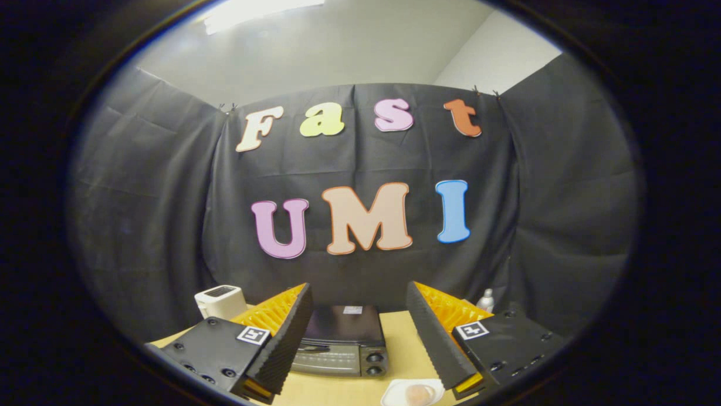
(1) Check whether the distance from the camera to the point at (447, 267) is below 170cm.
A) No
B) Yes
Solution: B)
(2) Please identify which of the point at (231, 139) and the point at (469, 254) is nearest the camera.
A) the point at (469, 254)
B) the point at (231, 139)
Solution: A)
(3) Distance of the point at (267, 217) from the lens?
A) 17.4cm
B) 83.6cm
C) 183.1cm
D) 38.2cm
Solution: B)
(4) Now determine: the point at (490, 308) or the point at (298, 99), which is farther from the camera?
A) the point at (298, 99)
B) the point at (490, 308)
Solution: A)
